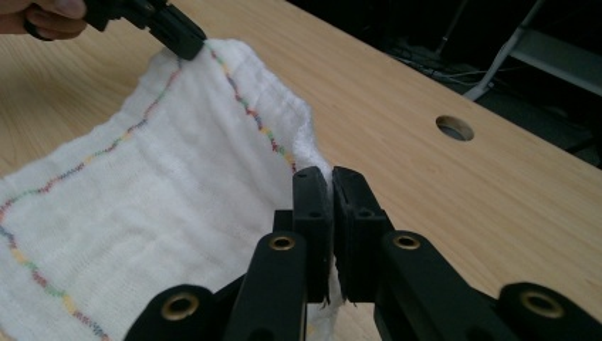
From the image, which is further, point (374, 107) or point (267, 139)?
point (374, 107)

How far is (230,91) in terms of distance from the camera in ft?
0.798

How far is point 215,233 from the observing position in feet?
0.756

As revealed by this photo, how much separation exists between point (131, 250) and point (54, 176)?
0.100m

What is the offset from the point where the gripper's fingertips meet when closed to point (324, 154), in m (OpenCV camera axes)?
(0.016, -0.026, 0.205)

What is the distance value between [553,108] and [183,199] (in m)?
2.318

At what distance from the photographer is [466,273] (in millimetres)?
252

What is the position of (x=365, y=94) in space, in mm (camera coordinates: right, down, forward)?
(87, -101, 407)

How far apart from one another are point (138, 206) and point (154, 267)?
54 mm

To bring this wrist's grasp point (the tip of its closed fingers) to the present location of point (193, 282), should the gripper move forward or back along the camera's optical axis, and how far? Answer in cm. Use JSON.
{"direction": "forward", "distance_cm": 9.5}

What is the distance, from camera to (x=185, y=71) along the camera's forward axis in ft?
0.899

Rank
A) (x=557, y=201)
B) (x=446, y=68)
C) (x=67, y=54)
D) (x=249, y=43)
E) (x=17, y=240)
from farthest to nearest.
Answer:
(x=446, y=68) → (x=249, y=43) → (x=67, y=54) → (x=557, y=201) → (x=17, y=240)

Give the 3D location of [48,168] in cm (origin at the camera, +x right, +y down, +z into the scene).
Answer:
(-20.7, -0.3, 25.2)

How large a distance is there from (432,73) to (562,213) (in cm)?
182.5

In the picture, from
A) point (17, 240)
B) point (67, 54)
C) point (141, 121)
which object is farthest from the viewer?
point (67, 54)

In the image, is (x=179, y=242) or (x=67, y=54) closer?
(x=179, y=242)

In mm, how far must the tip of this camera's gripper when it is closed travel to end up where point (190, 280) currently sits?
142

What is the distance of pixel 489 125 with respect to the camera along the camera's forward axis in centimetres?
40.5

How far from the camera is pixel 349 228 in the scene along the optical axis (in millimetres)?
78

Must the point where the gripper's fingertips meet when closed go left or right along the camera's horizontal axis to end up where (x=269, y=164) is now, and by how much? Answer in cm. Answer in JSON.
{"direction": "left", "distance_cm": 3.1}

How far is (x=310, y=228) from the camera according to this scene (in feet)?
0.251

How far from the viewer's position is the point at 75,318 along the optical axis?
18.6cm

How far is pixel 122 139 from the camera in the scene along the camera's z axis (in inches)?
10.84

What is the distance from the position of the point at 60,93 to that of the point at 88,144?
95 millimetres

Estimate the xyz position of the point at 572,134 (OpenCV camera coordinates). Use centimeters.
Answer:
(153.6, -20.9, 171.9)

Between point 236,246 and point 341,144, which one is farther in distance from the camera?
point 341,144

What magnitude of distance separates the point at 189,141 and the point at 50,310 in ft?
0.484
